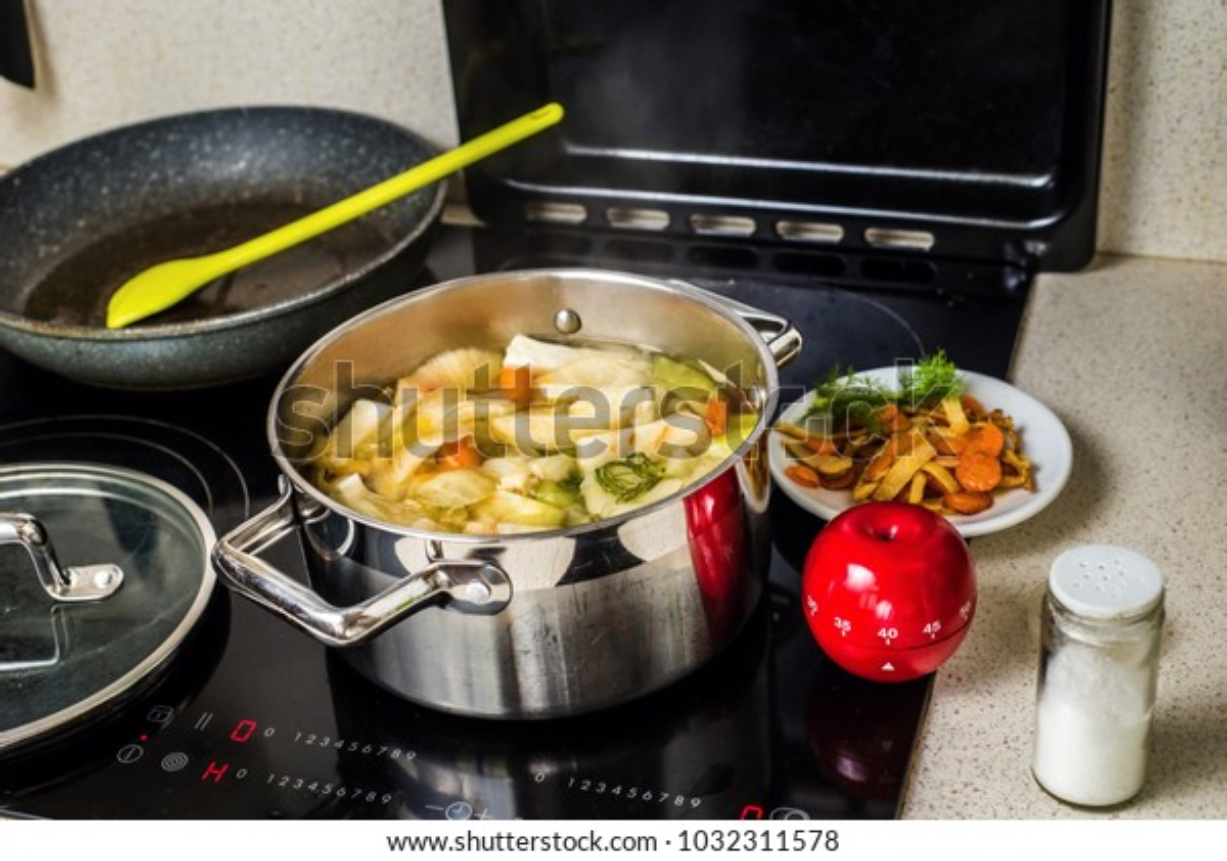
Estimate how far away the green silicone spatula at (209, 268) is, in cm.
121.6
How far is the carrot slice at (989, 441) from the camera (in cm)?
98.8
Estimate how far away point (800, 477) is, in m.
0.99
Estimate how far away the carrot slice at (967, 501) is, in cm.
96.0
